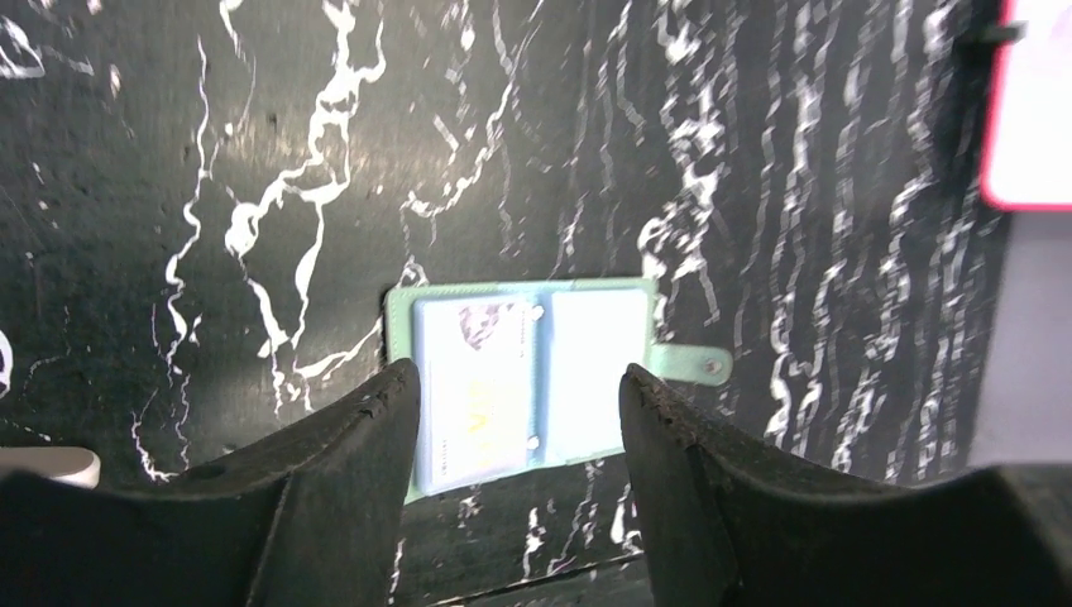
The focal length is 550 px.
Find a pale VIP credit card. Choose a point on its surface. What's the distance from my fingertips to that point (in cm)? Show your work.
Where the fingertips would meet: pixel (517, 374), depth ≈ 14.9 cm
Pale VIP credit card: pixel (474, 348), depth ≈ 26.0 cm
Ahead = object depth − fingertip depth = 26.0 − 14.9 = 11.1 cm
Right of the fingertips ≈ -2.2 cm
Down from the fingertips ≈ 0.1 cm
Straight-line distance = √(ahead² + right² + down²) = √(11.1² + (-2.2)² + 0.1²) = 11.3 cm
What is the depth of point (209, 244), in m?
0.210
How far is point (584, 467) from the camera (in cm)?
32.4
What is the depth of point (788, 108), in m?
0.373
